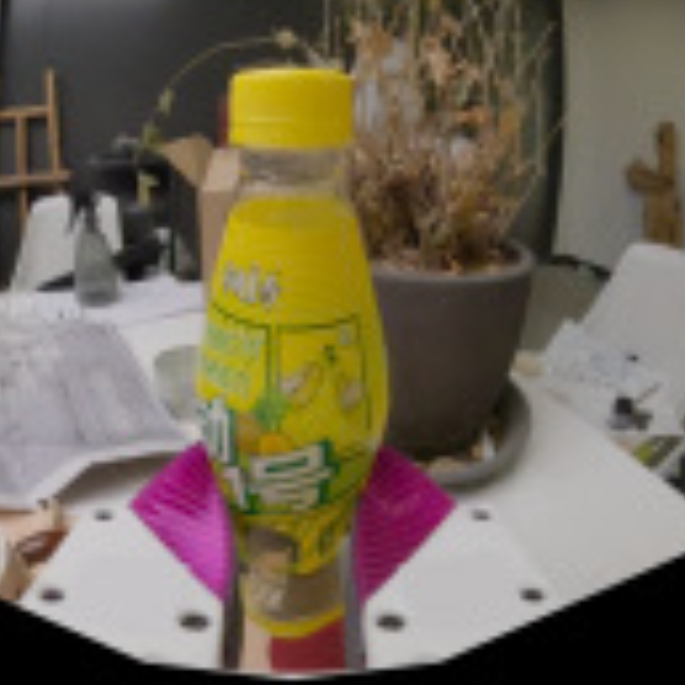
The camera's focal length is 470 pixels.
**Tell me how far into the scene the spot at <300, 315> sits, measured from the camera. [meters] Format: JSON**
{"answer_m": 0.094}

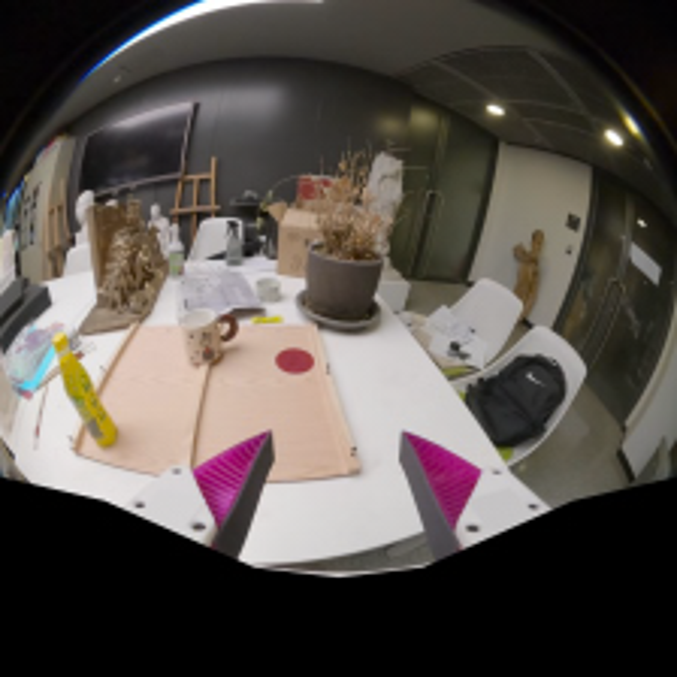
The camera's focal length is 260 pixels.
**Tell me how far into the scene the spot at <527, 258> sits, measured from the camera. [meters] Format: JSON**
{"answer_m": 2.648}

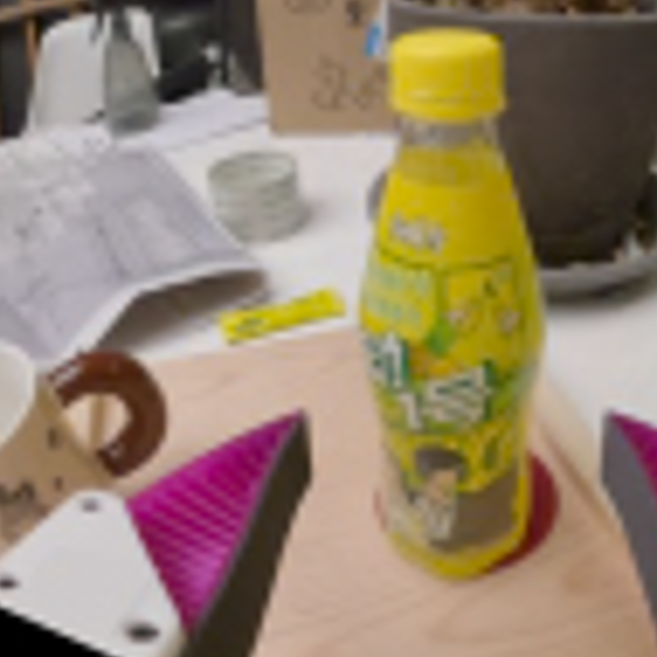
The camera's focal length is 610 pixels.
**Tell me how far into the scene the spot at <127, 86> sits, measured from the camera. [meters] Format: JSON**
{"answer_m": 0.759}

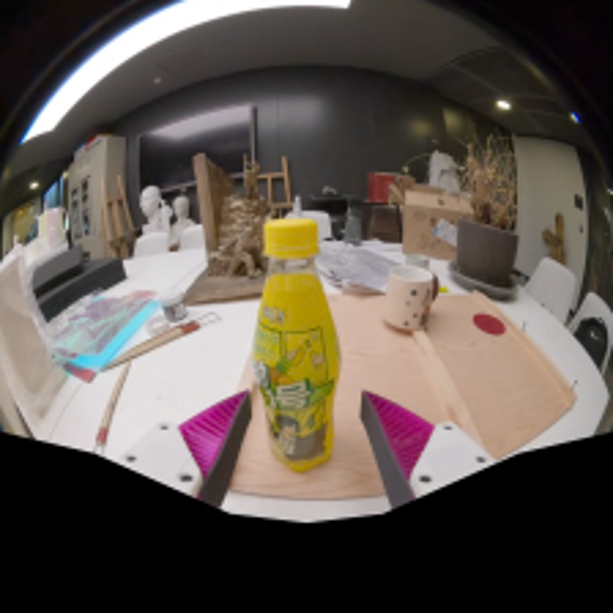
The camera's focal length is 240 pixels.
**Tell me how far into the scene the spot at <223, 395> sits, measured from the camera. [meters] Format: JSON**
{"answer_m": 0.302}

